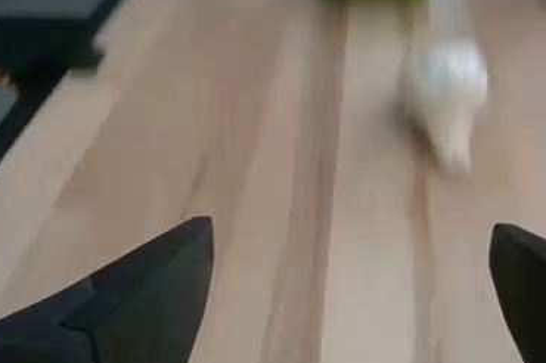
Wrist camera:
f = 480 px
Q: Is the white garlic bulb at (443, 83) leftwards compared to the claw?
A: No
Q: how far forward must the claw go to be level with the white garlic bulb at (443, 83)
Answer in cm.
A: 15.8 cm
